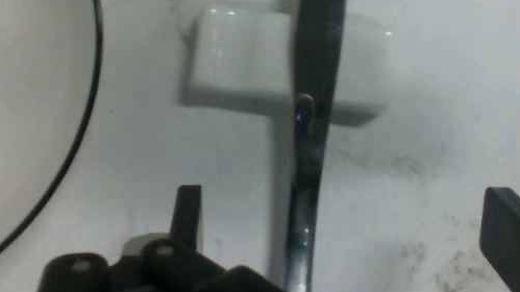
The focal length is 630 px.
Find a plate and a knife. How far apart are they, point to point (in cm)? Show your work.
Plate: pixel (1, 28), depth ≈ 23.2 cm
Knife: pixel (319, 28), depth ≈ 22.6 cm
Offset across the image ≈ 11.5 cm
Depth offset = 23.2 - 22.6 = 0.6 cm
Straight-line distance = √(offset across the image² + depth offset²) = √(11.5² + 0.6²) = 11.5 cm
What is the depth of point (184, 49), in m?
0.236
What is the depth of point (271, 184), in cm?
22.9
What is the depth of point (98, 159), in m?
0.228
